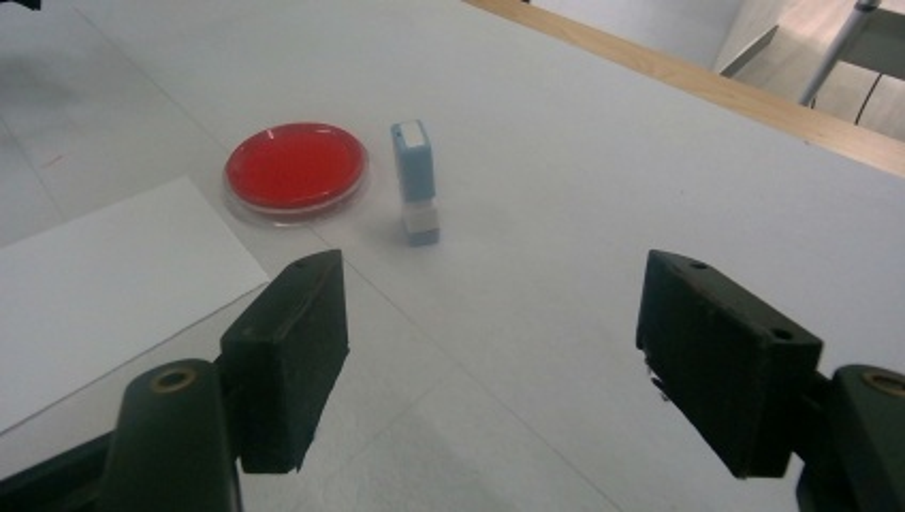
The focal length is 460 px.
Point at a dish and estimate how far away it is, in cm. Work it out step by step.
Pixel: (297, 165)
Edge pixels: (225, 168), (366, 168)
Size in the image = 366 - 225 = 141 px
Actual size ≈ 7.7 cm
Depth = focal length · actual size / size in the image = 460 · 7.7 / 141 = 25.1 cm
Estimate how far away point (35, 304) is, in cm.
20.7
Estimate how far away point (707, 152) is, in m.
0.304
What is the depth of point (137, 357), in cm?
19.1
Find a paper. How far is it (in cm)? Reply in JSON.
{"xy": [94, 289], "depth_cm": 21.4}
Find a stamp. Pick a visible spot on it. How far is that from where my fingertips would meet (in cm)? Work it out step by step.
Where the fingertips would meet: at (487, 291), depth ≈ 11.2 cm
Stamp: at (413, 182), depth ≈ 20.7 cm
Ahead = object depth - fingertip depth = 20.7 - 11.2 = 9.5 cm
Right of the fingertips ≈ -2.6 cm
Down from the fingertips ≈ -4.2 cm
Straight-line distance = √(ahead² + right² + down²) = √(9.5² + (-2.6)² + (-4.2)²) = 10.7 cm
